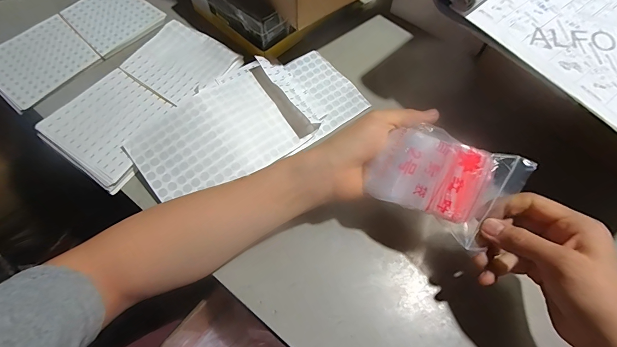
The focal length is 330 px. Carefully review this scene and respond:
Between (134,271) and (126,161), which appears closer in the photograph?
(134,271)

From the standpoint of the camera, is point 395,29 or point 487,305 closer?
point 487,305

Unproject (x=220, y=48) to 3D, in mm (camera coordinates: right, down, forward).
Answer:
(-125, -176, 467)

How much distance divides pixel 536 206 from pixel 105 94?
0.507m

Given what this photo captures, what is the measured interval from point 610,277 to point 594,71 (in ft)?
0.651

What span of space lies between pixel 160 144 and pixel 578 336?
43.3 cm

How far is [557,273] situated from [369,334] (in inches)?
6.73

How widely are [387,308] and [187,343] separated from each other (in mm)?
267

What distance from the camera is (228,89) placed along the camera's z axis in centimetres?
42.6

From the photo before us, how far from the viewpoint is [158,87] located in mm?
441

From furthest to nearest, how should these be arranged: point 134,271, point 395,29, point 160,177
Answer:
1. point 395,29
2. point 160,177
3. point 134,271

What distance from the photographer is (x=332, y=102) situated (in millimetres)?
448

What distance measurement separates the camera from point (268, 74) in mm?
424

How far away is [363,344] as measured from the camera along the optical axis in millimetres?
323

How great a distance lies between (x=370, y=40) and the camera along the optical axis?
0.504 meters

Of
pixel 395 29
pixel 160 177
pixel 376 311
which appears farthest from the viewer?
pixel 395 29

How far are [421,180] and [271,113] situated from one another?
0.694 ft

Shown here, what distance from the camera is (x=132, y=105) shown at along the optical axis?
16.88 inches

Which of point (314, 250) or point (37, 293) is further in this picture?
point (314, 250)

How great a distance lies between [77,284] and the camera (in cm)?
27.3

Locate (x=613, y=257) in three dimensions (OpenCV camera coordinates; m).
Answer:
(0.220, 0.060, 0.238)

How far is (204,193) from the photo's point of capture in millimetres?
330

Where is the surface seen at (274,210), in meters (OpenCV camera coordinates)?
(-0.032, 0.036, 0.317)
